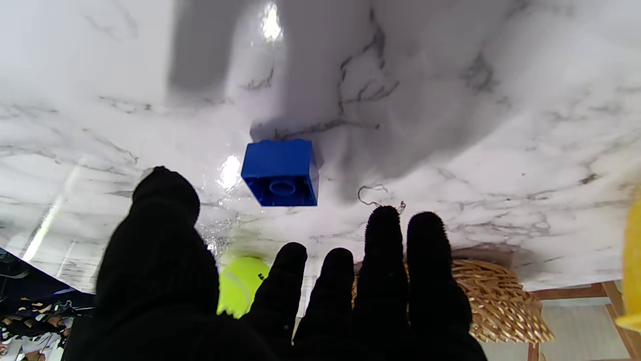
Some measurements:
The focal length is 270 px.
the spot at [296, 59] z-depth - 0.10 m
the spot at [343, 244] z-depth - 0.27 m
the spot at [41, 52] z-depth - 0.10 m
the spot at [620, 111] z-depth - 0.11 m
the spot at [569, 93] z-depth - 0.10 m
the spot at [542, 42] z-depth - 0.09 m
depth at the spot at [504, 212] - 0.19 m
